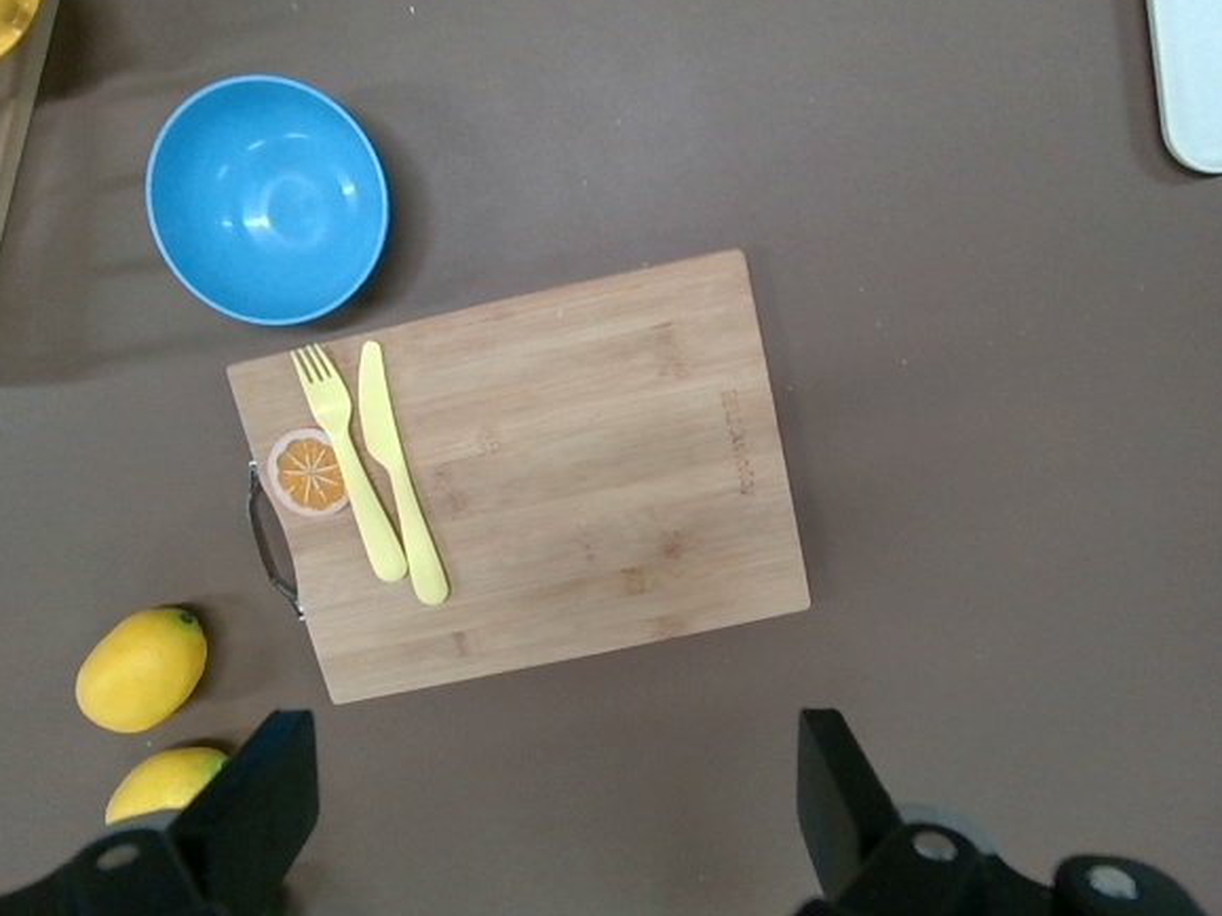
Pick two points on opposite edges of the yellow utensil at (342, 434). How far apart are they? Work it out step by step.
Real size ≈ 15.8 cm
Edges: (309, 347), (398, 579)
Size in pixels = √((398 - 309)² + (579 - 347)²) = 248 px
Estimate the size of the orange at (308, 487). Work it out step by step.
Real size ≈ 5.5 cm
Edges: (291, 434), (318, 516)
Size in pixels = √((318 - 291)² + (516 - 434)²) = 86 px
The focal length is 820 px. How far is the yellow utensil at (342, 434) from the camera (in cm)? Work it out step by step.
Depth = focal length · real size / size in pixels = 820 · 15.8 / 248 = 52.2 cm
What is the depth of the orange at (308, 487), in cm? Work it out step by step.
Depth = focal length · real size / size in pixels = 820 · 5.5 / 86 = 52.4 cm
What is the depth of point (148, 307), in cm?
51.6
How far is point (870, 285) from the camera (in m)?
0.511
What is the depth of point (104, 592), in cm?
55.1
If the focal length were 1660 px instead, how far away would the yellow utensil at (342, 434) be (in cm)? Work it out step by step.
Depth = focal length · real size / size in pixels = 1660 · 15.8 / 248 = 105.8 cm
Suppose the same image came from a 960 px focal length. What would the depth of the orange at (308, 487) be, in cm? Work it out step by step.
Depth = focal length · real size / size in pixels = 960 · 5.5 / 86 = 61.4 cm
